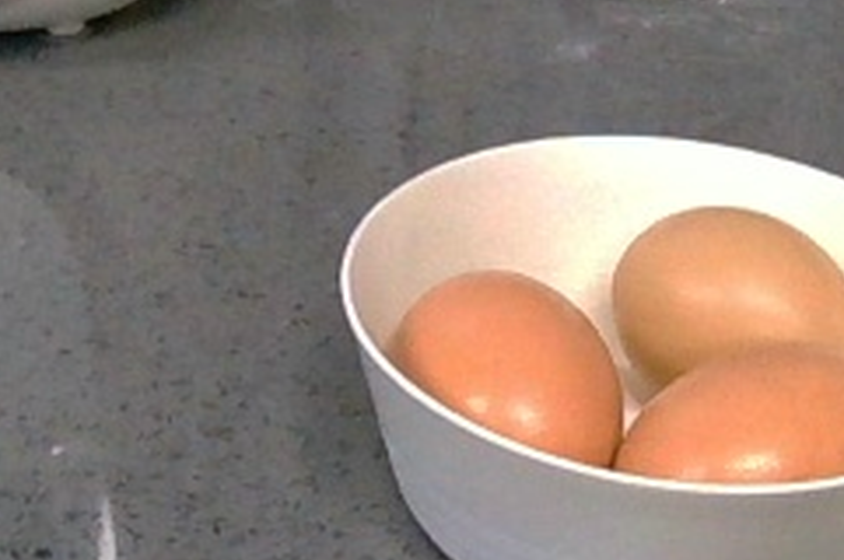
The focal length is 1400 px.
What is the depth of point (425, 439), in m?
0.226
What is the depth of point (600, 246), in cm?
29.9
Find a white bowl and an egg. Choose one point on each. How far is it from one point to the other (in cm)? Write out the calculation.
White bowl: pixel (611, 554), depth ≈ 21.6 cm
Egg: pixel (495, 344), depth ≈ 24.7 cm
Difference in the image plane ≈ 3.5 cm
Depth difference = 24.7 − 21.6 = 3.1 cm
Distance = √(difference in the image plane² + depth difference²) = √(3.5² + 3.1²) = 4.7 cm
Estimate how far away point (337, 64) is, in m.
0.456
